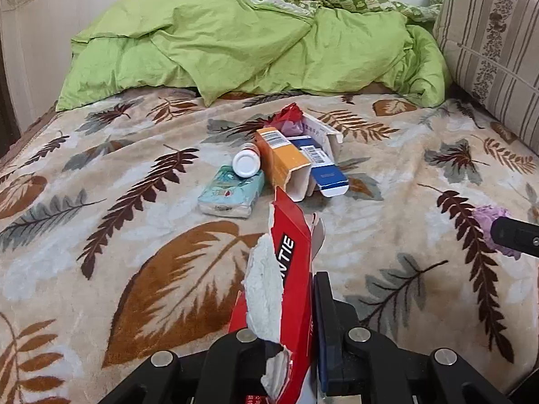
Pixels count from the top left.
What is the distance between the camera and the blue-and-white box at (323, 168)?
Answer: Depth: 11.7 inches.
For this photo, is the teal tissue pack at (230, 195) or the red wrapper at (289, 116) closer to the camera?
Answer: The teal tissue pack is nearer the lens.
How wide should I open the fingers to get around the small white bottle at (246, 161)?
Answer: Just about 1.3 inches.
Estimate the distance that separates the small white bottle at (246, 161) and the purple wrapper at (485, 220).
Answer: It comes to 11.4 inches.
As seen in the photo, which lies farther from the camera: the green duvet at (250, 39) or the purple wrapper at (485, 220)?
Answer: The green duvet, I'd say.
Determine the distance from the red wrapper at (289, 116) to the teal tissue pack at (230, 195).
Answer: About 5.5 inches, straight-line.
